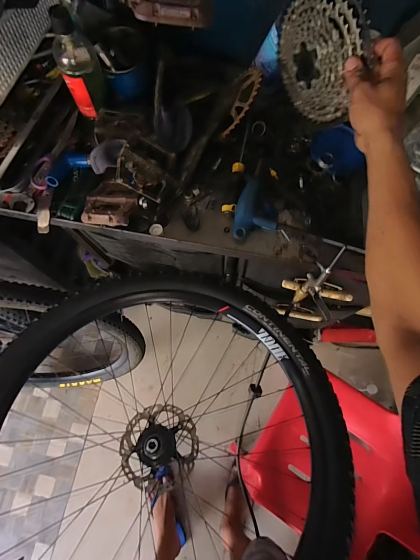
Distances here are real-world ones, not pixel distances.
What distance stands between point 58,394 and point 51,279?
1.579 feet

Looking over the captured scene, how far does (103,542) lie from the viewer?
1.191 metres

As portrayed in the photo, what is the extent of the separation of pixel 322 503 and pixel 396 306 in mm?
428

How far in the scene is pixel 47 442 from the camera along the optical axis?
4.162ft

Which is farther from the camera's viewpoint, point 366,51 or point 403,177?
point 366,51

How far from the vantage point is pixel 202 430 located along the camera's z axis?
1.241 meters

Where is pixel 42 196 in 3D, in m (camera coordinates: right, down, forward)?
(-0.298, -0.149, 0.570)

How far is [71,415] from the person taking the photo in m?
1.290

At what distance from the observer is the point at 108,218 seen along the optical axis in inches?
20.57

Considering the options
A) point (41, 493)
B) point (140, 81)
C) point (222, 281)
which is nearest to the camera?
point (140, 81)

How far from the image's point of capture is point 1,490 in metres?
1.197

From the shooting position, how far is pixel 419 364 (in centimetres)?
31.8

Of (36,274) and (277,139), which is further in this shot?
(36,274)

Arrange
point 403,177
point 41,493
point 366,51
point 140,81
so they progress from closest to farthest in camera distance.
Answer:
point 403,177, point 366,51, point 140,81, point 41,493

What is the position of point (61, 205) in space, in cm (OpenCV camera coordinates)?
(-26.0, -13.1, 56.2)

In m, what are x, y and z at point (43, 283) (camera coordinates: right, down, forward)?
(-0.589, 0.010, 1.139)

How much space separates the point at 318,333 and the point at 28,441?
121.3 centimetres

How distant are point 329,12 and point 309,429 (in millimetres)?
686

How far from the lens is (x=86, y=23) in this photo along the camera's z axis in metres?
0.603

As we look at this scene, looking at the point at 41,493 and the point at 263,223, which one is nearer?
the point at 263,223

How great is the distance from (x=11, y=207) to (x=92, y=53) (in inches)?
11.69

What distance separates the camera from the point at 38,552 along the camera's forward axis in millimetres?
1160

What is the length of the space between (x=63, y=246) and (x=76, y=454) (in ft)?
2.636
